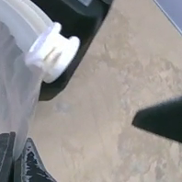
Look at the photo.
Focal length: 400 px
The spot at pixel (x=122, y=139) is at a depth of 58.4 centimetres.
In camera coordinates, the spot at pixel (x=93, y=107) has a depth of 58.3 centimetres.
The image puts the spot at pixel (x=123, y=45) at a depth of 69.3 centimetres.
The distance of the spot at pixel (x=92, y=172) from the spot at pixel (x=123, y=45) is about 25.3 centimetres.
